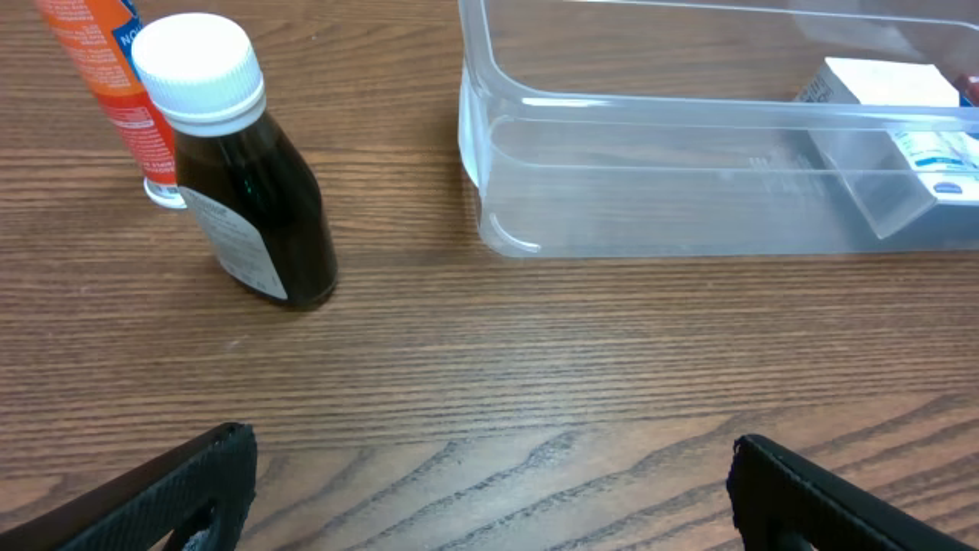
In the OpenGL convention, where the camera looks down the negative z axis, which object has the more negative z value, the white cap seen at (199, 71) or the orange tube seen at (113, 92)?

The orange tube.

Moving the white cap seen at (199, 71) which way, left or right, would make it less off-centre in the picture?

Right.

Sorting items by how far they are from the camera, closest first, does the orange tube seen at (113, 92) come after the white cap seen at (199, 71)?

Yes.

